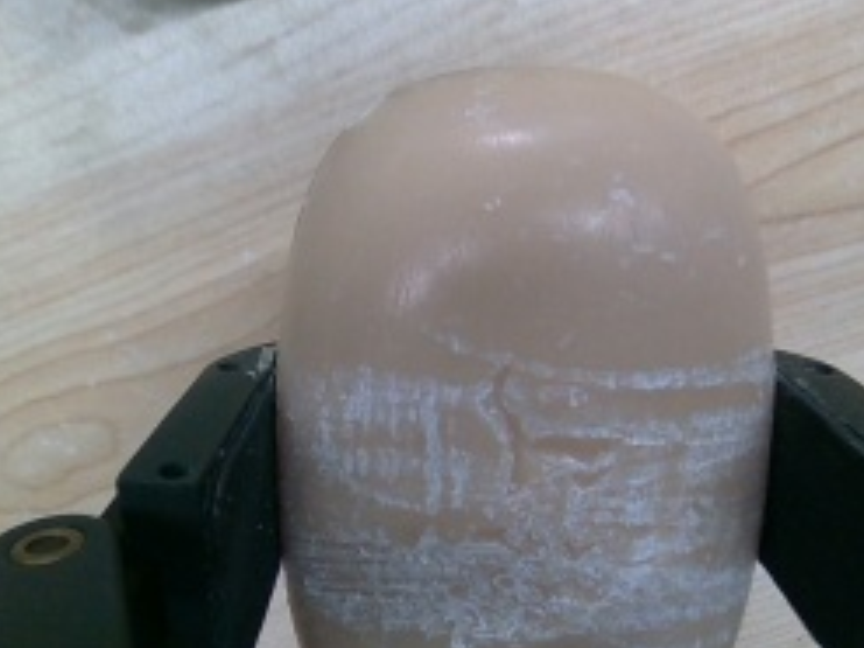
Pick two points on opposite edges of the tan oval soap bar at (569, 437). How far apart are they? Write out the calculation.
Actual size: about 4.9 cm
Edges: (281, 437), (767, 437)
Size in the image = 767 - 281 = 486 px
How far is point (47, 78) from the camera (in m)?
0.135
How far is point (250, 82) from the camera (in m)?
0.137
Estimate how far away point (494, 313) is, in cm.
6.7
